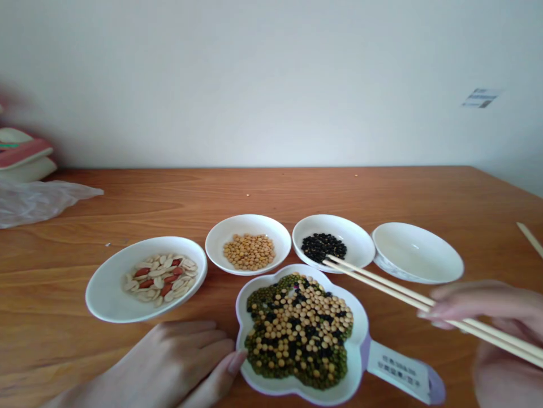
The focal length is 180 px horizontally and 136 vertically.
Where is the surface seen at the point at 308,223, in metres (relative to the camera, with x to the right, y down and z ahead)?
(0.062, 0.042, 0.292)

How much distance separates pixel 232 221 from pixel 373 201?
1.098 ft

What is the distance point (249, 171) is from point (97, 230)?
1.220 ft

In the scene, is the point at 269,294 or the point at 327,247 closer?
the point at 269,294

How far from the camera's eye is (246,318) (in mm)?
201

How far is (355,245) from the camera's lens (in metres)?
0.283

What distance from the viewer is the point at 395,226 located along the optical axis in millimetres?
299

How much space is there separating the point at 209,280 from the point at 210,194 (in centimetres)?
23.5

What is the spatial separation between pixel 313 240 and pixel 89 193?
1.448 ft

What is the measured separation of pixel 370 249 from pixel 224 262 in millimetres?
212

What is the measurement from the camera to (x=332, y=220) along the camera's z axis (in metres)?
0.295

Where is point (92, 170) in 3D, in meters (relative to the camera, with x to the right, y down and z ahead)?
(-0.491, -0.121, 0.478)

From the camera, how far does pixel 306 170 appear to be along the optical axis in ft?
1.756

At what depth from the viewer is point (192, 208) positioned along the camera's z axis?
0.358 m

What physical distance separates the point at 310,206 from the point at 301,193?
5.7 cm

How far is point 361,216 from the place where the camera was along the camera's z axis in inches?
14.82

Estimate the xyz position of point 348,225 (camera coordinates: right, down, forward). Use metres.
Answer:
(0.128, 0.047, 0.291)

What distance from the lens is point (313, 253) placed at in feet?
0.930

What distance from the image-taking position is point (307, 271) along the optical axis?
0.251 meters
